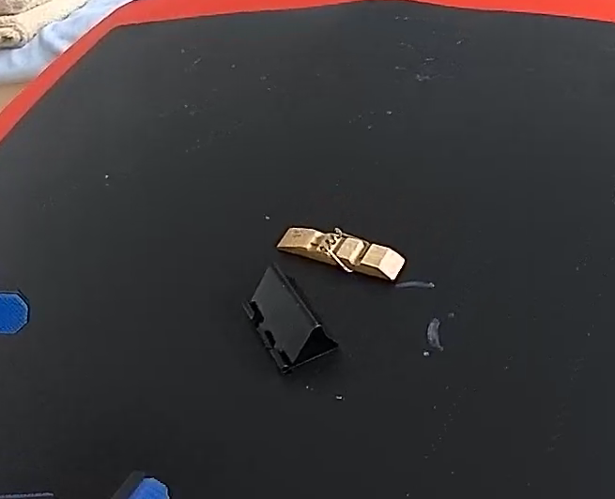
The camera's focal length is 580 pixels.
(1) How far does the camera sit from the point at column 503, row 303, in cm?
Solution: Approx. 21.7 centimetres.
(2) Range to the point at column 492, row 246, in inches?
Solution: Approx. 9.4 inches.
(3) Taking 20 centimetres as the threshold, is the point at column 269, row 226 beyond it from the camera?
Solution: Yes.
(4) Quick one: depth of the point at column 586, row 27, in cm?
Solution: Approx. 34.8 centimetres.
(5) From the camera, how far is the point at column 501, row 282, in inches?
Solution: Approx. 8.8 inches.
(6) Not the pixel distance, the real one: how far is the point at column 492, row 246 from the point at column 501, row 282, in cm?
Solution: Approx. 2.0 centimetres.
